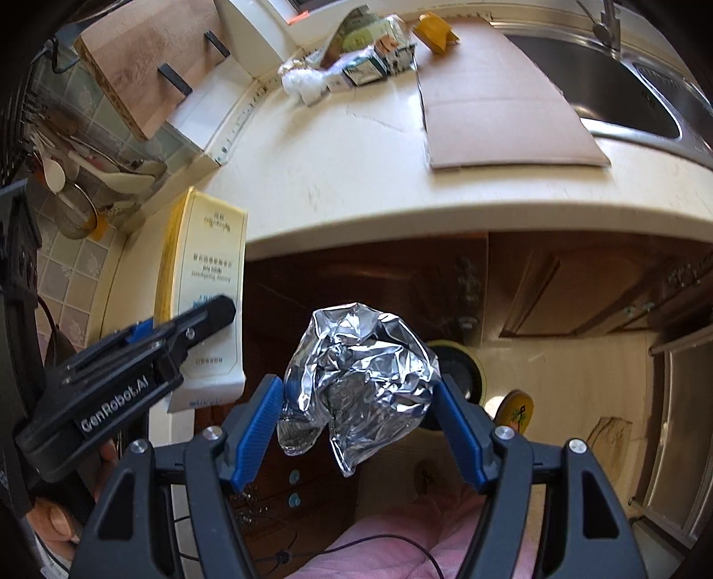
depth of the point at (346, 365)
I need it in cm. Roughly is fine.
12
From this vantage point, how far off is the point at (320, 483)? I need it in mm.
595
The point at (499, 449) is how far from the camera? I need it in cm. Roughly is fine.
7
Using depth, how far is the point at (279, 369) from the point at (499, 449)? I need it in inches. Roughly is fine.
19
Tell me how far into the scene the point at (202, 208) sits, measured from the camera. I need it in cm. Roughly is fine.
14
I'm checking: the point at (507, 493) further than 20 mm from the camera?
yes
